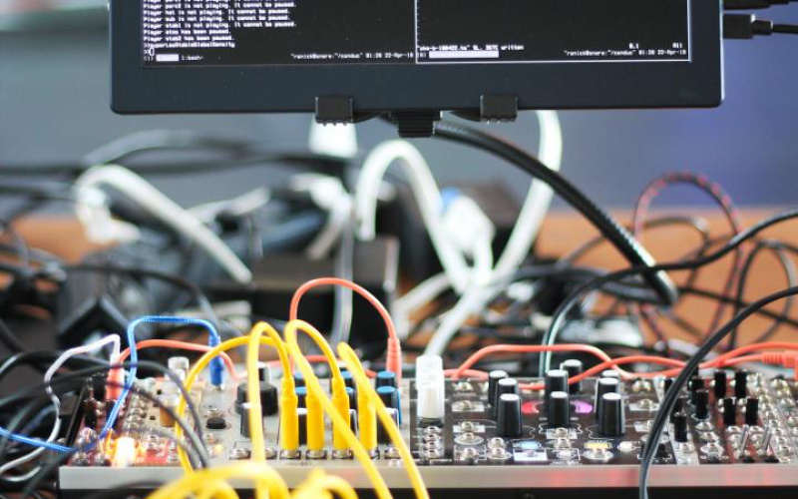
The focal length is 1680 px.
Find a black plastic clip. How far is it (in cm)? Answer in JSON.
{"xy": [415, 123], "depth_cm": 75.1}
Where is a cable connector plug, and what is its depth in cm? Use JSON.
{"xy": [745, 26], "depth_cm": 75.6}
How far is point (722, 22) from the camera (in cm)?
74.7
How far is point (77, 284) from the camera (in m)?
0.949
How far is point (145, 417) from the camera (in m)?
0.722
